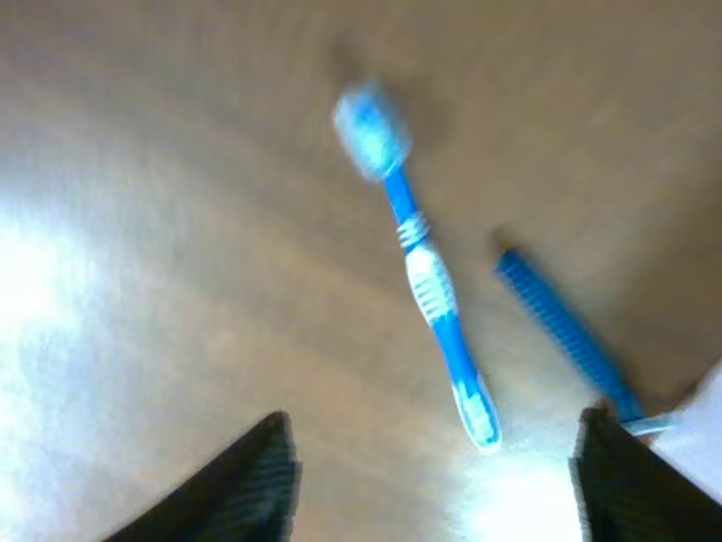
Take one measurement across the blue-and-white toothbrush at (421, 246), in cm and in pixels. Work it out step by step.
Actual size ~ 17.9 cm
Opposite edges: (353, 87), (498, 422)
Size in the image = sqrt((498 - 353)**2 + (422 - 87)**2) = 365 px
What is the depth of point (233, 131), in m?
0.24
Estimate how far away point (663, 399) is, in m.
0.27
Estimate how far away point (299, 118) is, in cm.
23.5
